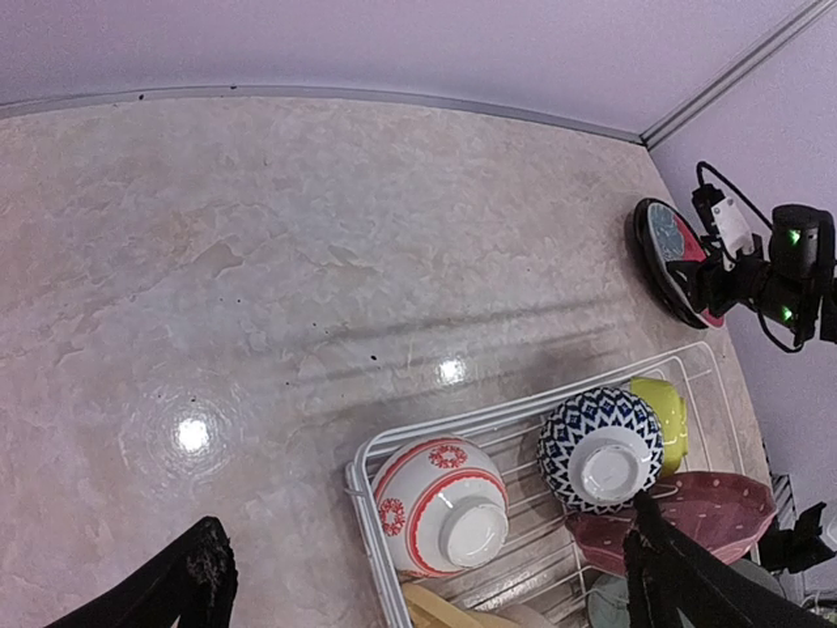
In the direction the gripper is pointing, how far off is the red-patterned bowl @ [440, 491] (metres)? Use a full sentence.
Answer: Ignoring sideways offset, the red-patterned bowl @ [440, 491] is ahead of the fingertips along the tool axis by 0.14m.
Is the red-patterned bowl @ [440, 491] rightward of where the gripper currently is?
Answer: Yes
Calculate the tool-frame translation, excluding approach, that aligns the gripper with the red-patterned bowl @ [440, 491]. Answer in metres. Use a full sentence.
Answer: In the end effector's frame, pointing the fingers straight at the red-patterned bowl @ [440, 491] calls for a shift of 0.01m right and 0.14m down.
